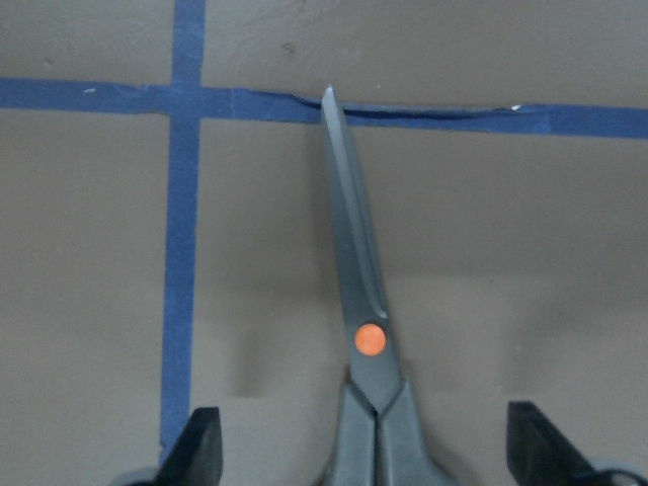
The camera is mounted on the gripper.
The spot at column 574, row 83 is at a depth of 154mm.
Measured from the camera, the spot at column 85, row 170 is 157mm away.
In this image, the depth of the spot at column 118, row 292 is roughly 159mm.
